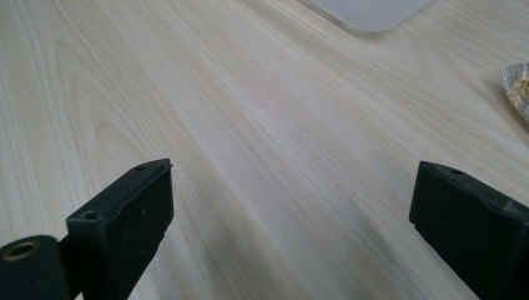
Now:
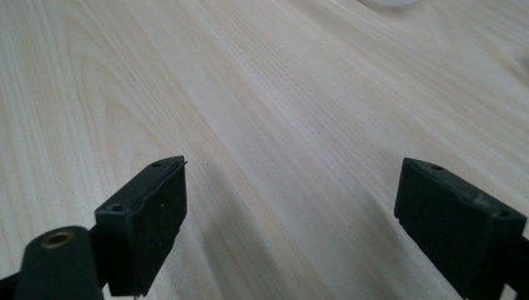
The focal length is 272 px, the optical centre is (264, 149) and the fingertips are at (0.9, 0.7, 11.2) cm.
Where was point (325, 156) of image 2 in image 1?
[309, 173]
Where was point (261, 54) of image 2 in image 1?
[248, 76]
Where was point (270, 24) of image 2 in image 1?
[256, 47]
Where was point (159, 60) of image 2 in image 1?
[149, 82]
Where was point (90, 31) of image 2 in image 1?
[81, 54]
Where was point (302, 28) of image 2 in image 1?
[286, 51]
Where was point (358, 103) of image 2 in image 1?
[340, 122]
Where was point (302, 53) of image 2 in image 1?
[287, 74]
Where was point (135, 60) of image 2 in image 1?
[125, 82]
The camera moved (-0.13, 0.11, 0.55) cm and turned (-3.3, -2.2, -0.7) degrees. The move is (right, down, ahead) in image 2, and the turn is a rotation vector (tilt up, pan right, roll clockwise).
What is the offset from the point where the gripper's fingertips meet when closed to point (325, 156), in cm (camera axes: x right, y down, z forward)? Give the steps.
In image 1: (309, 173)
Lens distortion: small
With the camera's turn undone = (309, 173) rotated by (3.3, 2.2, 0.7) degrees = (319, 158)
Disparity in x = 319 - 325 = -6 px, too small to triangulate
Depth by eye ≈ 12.2 cm
Right of the camera = (x - centre x) * depth / focal length = (325 - 264) * 12.2 / 272 = 2.7 cm
Down from the camera = (y - centre y) * depth / focal length = (156 - 149) * 12.2 / 272 = 0.3 cm
Offset = (right, down, depth) - fingertips = (2.7, 0.3, 12.2) - (0.9, 0.7, 11.2) = (1.8, -0.4, 1.0) cm
Would closing now pinch that exact spot? maybe
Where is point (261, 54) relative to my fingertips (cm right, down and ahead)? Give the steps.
In image 1: (248, 76)
Lens distortion: small
With the camera's turn undone = (248, 76) rotated by (3.3, 2.2, 0.7) degrees = (259, 59)
Disparity in y = 59 - 54 = 5 px, too small to triangulate
Depth by eye ≈ 15.3 cm
Right of the camera = (x - centre x) * depth / focal length = (261 - 264) * 15.3 / 272 = -0.2 cm
Down from the camera = (y - centre y) * depth / focal length = (54 - 149) * 15.3 / 272 = -5.3 cm
Offset = (right, down, depth) - fingertips = (-0.2, -5.3, 15.3) - (0.9, 0.7, 11.2) = (-1.1, -6.0, 4.1) cm
Would closing now pinch that exact spot? no
